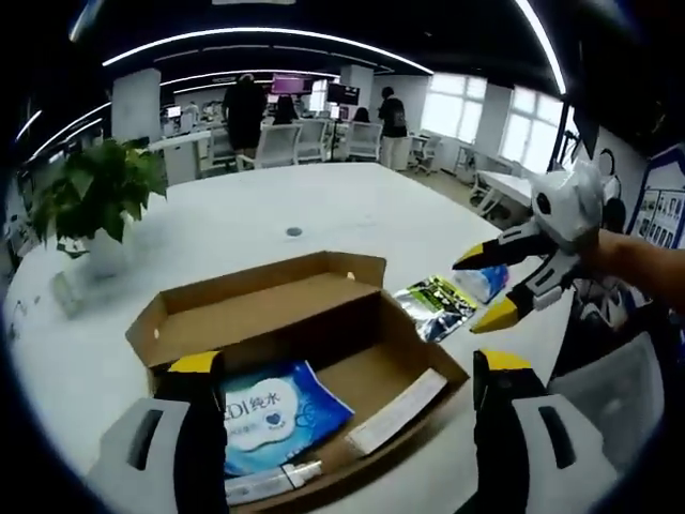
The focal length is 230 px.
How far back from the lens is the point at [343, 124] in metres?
Approximately 3.57 metres.

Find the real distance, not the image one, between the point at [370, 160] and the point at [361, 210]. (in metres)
Approximately 2.90 metres.

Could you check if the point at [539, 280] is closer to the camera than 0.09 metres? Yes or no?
No.

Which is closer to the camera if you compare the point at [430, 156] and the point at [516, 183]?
The point at [516, 183].

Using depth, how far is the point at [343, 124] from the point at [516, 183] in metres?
Approximately 2.99 metres.

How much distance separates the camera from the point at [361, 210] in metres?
Approximately 0.66 metres.

